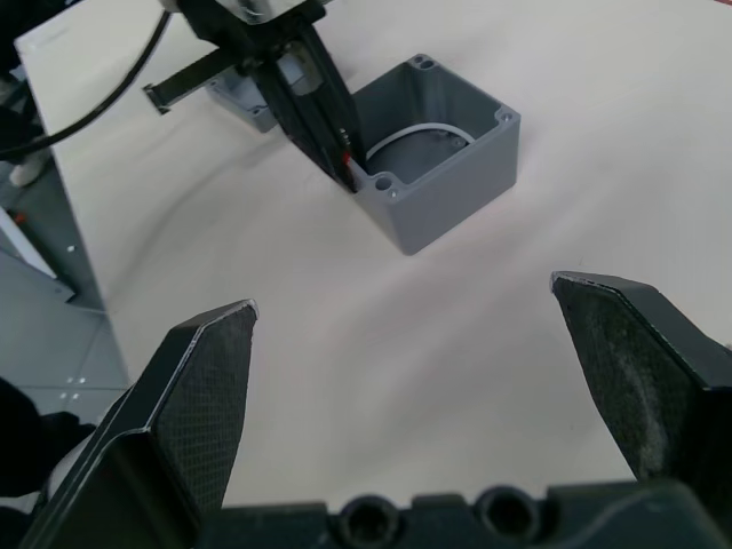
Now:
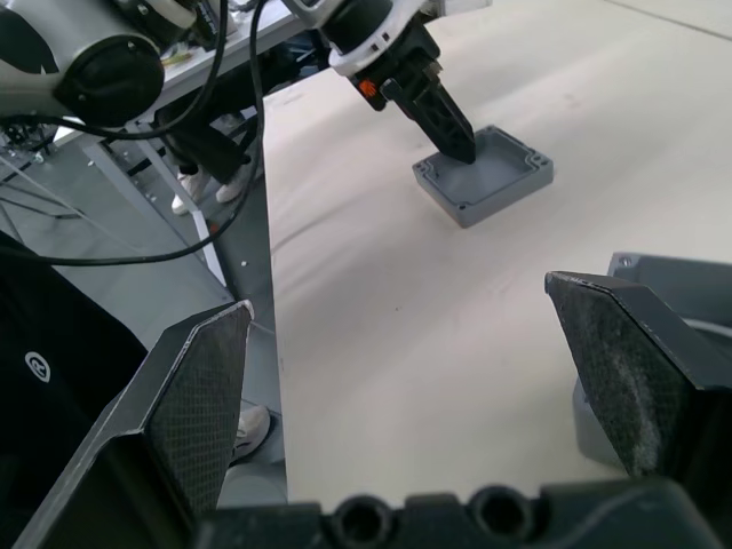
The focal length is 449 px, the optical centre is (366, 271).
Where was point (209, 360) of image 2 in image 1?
on the gripper
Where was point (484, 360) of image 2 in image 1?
[301, 225]
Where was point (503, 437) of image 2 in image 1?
[326, 283]
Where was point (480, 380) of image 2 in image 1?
[300, 242]
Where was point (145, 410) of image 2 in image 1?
on the gripper
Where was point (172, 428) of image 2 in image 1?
on the gripper
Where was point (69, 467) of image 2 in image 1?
on the gripper
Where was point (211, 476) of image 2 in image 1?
on the gripper
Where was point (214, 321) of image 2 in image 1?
on the gripper
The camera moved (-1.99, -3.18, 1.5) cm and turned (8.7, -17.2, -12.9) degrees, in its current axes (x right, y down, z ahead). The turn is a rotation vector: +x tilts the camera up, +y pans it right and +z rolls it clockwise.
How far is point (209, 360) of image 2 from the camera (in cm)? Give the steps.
Match in image 1: it moves with the camera, so can't triangulate
Estimated depth ≈ 8.1 cm
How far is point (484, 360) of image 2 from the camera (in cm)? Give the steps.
Match in image 1: (301, 225)
Lens distortion: small
Corrected for the turn = (301, 225) rotated by (-8.7, 17.2, 12.9) degrees = (440, 295)
Disparity in y = 295 - 360 = -65 px
Pixels from centre = 295 - 271 = 24 px
Depth = (focal length × move down - pixels from centre × move ahead) / disparity = (449 × (-3.18) - 24 × 1.5) / (-65) = (-1427.82 - 36) / (-65) = -1463.82 / (-65) = 22.5 cm
